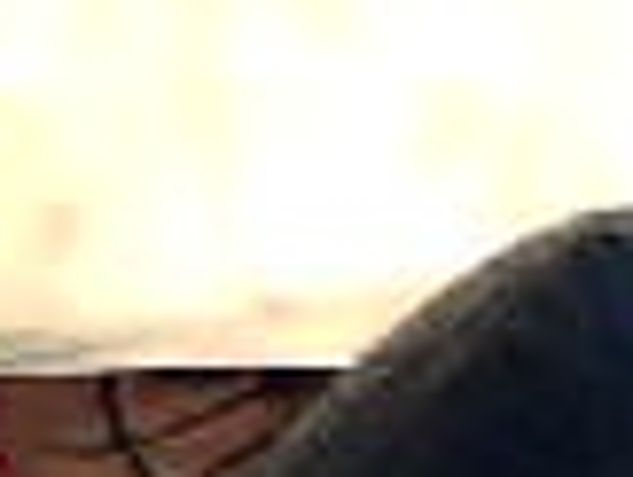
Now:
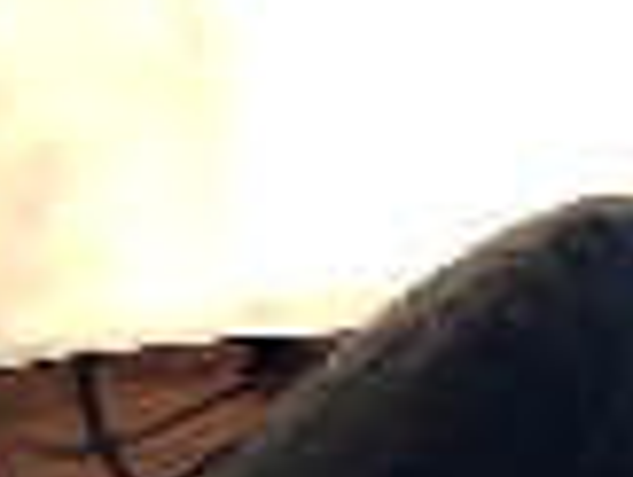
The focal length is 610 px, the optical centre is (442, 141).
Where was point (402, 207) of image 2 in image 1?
[409, 208]
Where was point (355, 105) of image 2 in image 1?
[362, 111]
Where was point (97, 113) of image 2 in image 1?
[117, 120]
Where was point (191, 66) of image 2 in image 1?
[205, 75]
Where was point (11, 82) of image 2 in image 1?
[36, 91]
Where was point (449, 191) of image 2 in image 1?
[454, 193]
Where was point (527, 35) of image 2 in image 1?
[527, 42]
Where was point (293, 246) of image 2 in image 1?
[304, 246]
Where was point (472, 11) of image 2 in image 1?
[473, 20]
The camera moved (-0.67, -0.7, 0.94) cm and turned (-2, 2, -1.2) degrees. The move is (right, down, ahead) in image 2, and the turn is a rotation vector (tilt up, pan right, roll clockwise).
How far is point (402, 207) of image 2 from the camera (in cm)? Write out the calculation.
Same point in image 1: (409, 208)
Lens distortion: small
With the camera's turn undone = (409, 208) rotated by (2, -2, 1.2) degrees = (387, 186)
Disparity in y = 186 - 207 = -21 px
Pixels from centre = 186 - 141 = 45 px
Depth = (focal length · move down - pixels from centre · move ahead) / disparity = (610 · (-0.7) - 45 · 0.94) / (-21) = (-427 - 42.3) / (-21) = -469.3 / (-21) = 22.3 cm
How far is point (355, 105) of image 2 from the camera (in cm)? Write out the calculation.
Same point in image 1: (362, 111)
Lens distortion: small
With the camera's turn undone = (362, 111) rotated by (2, -2, 1.2) degrees = (341, 87)
Disparity in y = 87 - 105 = -18 px
Pixels from centre = 87 - 141 = -54 px
Depth = (focal length · move down - pixels from centre · move ahead) / disparity = (610 · (-0.7) - (-54) · 0.94) / (-18) = (-427 - (-50.76)) / (-18) = -376.24 / (-18) = 20.9 cm
